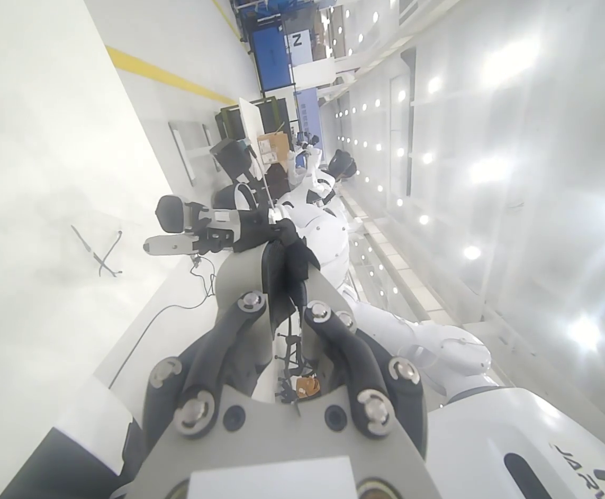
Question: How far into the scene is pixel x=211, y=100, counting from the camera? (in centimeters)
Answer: 276.1 centimeters.

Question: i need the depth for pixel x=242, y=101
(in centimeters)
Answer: 171.3 centimeters.

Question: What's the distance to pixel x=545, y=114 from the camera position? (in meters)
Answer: 3.427 meters.

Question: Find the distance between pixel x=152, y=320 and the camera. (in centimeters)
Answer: 131.8 centimeters.

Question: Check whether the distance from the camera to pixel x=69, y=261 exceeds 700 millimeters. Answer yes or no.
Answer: No.

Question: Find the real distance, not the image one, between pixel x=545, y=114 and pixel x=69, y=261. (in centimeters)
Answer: 514.3 centimeters.

